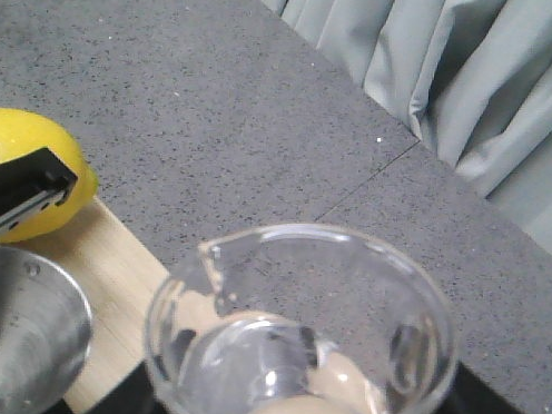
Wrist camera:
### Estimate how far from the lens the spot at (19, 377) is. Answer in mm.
Approx. 147 mm

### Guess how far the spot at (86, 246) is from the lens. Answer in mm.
Approx. 306 mm

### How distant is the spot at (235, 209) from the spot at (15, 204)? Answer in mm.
Approx. 195 mm

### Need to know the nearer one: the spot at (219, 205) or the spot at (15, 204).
The spot at (15, 204)

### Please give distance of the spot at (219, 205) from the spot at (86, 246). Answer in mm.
Approx. 107 mm

